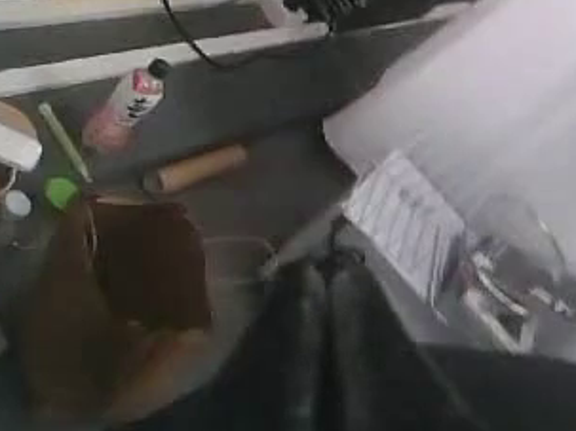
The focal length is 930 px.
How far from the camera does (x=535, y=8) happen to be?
136.5 centimetres

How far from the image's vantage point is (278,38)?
1.96 meters

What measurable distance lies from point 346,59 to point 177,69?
0.53m

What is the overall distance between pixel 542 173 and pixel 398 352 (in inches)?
55.33

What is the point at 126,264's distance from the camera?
1.21m

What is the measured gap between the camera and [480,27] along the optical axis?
4.649ft

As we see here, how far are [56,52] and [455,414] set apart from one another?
153.3 centimetres

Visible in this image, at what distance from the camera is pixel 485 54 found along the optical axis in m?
1.43

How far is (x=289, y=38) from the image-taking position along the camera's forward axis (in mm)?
1991

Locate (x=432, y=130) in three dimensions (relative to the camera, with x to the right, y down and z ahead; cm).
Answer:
(23.6, -13.9, 151.8)

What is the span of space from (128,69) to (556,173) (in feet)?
2.42

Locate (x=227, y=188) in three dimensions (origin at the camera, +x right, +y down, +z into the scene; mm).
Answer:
(-103, -46, 1601)

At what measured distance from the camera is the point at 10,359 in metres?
1.21

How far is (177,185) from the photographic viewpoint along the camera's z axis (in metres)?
1.51

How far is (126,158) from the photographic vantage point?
4.898 feet

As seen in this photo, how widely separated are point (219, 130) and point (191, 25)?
255 millimetres

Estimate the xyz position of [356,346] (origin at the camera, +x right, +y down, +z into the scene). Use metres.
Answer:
(0.007, 0.013, 0.097)
